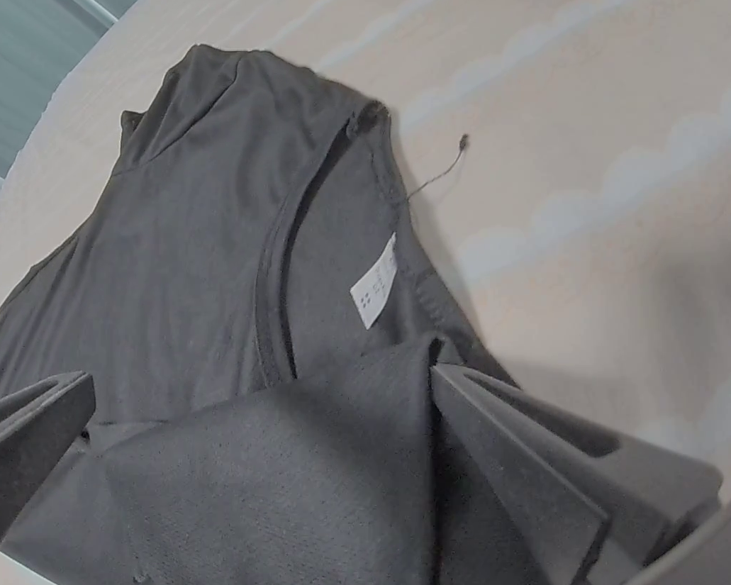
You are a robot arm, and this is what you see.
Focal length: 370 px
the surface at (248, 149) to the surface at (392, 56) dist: 9.9 cm.
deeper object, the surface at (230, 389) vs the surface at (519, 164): The surface at (230, 389).
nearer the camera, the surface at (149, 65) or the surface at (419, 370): The surface at (419, 370).
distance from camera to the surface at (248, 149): 19.7 cm.
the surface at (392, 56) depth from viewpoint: 17.7 cm.
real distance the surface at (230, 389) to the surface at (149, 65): 47.9 cm.
